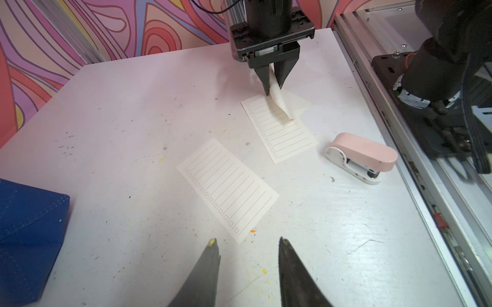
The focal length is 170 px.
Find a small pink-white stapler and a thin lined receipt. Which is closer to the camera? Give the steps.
Small pink-white stapler: at (361, 156), depth ~ 18.6 cm
Thin lined receipt: at (238, 196), depth ~ 21.6 cm
Compare the depths: 18.6 < 21.6
Closer to the camera: small pink-white stapler
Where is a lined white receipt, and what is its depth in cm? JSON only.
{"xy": [287, 139], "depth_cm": 25.3}
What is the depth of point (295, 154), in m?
0.237
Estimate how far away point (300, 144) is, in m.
0.245
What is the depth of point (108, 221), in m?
0.225
